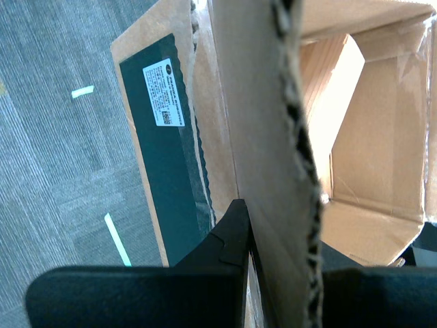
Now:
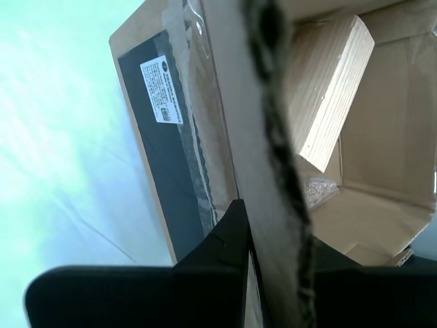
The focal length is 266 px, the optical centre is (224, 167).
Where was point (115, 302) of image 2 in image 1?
on the gripper
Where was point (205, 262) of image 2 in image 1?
on the gripper
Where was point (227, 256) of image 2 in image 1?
on the gripper
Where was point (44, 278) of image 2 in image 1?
on the gripper
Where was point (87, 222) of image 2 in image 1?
out of view
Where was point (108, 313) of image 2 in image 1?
on the gripper
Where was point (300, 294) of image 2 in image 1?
on the gripper
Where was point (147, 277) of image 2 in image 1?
on the gripper
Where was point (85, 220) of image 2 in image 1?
out of view
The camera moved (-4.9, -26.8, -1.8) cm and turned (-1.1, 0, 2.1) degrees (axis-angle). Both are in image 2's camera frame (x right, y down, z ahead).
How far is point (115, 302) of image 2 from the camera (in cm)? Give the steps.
Match in image 1: it moves with the camera, so can't triangulate
Depth by eye: about 3.3 cm
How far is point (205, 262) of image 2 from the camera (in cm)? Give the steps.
Match in image 1: it moves with the camera, so can't triangulate
Depth by eye: about 5.6 cm
